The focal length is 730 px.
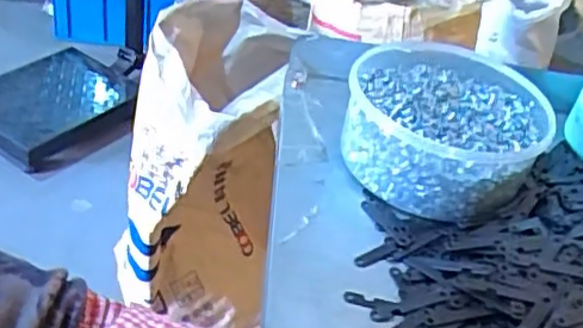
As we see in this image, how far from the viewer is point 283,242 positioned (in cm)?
49.1

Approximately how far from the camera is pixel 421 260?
490mm

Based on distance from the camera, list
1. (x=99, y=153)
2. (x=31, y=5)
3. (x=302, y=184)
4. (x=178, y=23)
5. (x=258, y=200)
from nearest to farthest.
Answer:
1. (x=302, y=184)
2. (x=178, y=23)
3. (x=258, y=200)
4. (x=99, y=153)
5. (x=31, y=5)

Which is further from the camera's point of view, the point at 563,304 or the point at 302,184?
the point at 302,184

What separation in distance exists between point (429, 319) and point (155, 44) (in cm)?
82.3

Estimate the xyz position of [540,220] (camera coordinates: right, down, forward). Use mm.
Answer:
(178, 40, 527)

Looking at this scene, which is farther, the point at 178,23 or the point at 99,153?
the point at 99,153

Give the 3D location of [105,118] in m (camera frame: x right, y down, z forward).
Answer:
(-0.461, -0.112, 1.786)

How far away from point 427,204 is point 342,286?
0.098 m

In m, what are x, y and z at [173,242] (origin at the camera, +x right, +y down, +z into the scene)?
(-0.217, 0.145, 1.329)

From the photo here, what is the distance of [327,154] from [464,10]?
894 millimetres

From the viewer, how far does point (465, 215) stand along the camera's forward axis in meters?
0.526

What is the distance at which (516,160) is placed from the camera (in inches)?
20.15

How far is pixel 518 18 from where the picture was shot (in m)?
2.250

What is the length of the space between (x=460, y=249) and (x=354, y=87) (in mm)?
139

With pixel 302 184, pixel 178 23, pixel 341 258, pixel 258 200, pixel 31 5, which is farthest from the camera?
pixel 31 5

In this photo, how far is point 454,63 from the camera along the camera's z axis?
59.6 cm

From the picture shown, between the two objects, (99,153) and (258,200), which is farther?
(99,153)

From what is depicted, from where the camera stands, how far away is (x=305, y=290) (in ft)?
1.527

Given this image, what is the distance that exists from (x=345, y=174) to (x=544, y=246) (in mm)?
150

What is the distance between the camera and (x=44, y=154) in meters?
1.829

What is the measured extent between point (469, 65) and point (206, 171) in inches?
30.60

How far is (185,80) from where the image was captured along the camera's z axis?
1.113 meters
